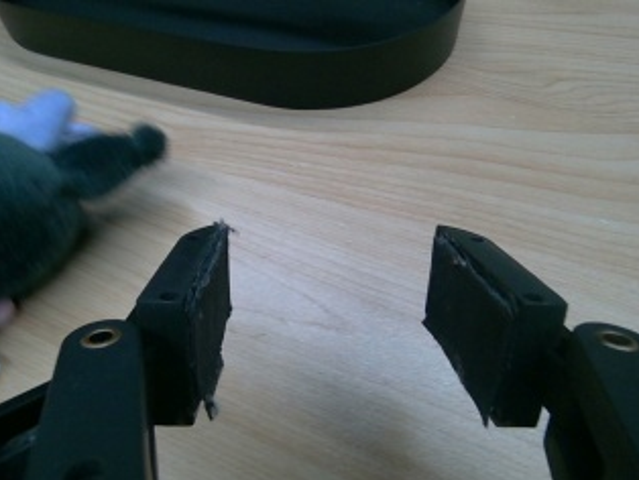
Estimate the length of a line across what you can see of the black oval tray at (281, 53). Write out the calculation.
Actual span ~ 22.2 cm
Edges: (45, 53), (448, 53)
Apparent span = 448 - 45 = 403 px
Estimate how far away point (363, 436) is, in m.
0.123
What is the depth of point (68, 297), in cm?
15.6
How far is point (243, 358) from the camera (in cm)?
13.8
